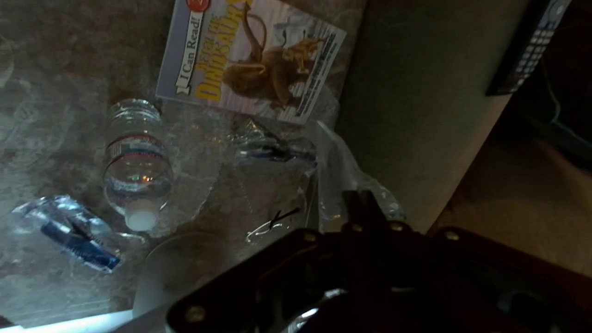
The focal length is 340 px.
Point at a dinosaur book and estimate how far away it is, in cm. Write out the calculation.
Position in the image: (251, 50)
Edge pixels: (168, 38), (329, 69)
Span in the image = sqrt((329 - 168)^2 + (69 - 38)^2) = 164 px
True span: about 22.1 cm
Distance from the camera = focal length * true span / span in the image = 340 * 22.1 / 164 = 45.8 cm
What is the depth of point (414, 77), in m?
0.46
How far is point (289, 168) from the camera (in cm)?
58.6
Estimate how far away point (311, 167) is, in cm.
59.3
